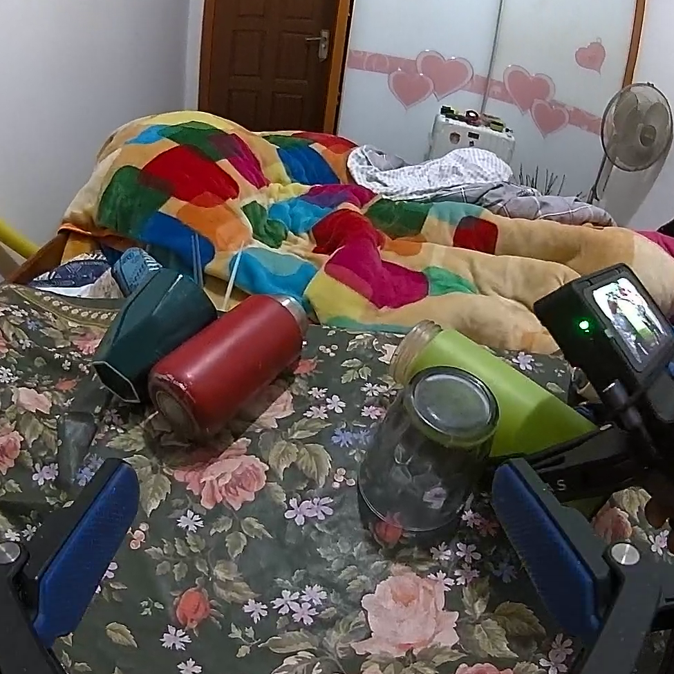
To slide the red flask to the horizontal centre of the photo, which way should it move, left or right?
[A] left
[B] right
[B]
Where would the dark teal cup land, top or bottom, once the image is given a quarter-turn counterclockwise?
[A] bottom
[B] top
[A]
